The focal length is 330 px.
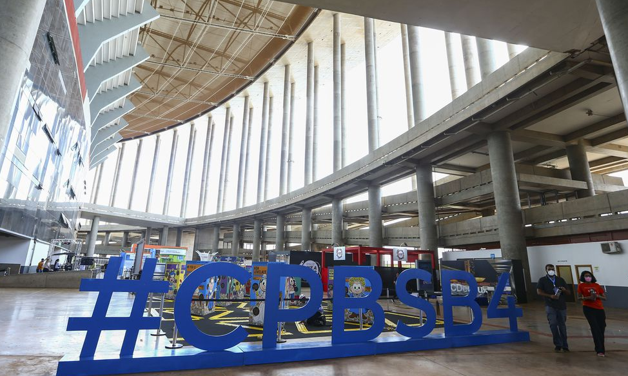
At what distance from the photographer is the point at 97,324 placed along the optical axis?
4112mm

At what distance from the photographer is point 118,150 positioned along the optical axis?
211 ft

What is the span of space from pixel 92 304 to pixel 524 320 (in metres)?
14.7

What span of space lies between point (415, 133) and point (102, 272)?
2309 centimetres

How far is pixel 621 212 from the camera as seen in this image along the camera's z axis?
1582 cm

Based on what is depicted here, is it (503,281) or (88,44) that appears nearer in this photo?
(503,281)

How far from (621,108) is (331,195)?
2131cm

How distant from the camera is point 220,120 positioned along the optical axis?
60067mm

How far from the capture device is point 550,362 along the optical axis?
18.0 ft

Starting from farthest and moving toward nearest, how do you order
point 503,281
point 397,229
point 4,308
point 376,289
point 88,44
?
point 397,229 > point 88,44 > point 4,308 > point 503,281 > point 376,289

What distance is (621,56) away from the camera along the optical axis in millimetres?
7197

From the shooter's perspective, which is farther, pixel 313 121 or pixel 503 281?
pixel 313 121

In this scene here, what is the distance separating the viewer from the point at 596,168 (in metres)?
30.7

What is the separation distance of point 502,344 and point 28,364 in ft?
27.8

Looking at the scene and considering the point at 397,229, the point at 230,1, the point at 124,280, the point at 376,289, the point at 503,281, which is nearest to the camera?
the point at 124,280

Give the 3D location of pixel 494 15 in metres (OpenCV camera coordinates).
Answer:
(4.60, -4.40, 8.76)

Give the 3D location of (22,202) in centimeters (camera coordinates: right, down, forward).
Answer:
(-1343, 66, 1444)

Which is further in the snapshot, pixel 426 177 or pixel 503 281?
pixel 426 177

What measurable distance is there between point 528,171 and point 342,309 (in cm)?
2227

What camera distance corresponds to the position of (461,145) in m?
21.2

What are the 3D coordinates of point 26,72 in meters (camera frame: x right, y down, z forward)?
(-10.58, -4.24, 11.73)

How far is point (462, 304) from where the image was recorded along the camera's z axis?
22.7 feet

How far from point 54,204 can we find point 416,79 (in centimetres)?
2730
